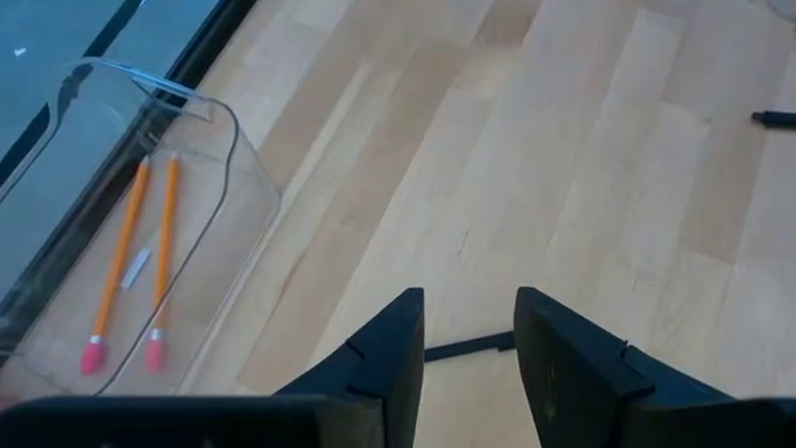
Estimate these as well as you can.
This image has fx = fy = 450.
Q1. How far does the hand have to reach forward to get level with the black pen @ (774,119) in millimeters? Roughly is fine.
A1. 305

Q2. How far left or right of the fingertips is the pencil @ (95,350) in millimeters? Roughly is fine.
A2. left: 286

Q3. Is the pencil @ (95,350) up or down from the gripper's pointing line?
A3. down

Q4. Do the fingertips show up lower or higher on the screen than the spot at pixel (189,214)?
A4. Lower

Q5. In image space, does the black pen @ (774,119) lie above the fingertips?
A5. Yes

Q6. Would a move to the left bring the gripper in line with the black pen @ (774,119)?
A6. No

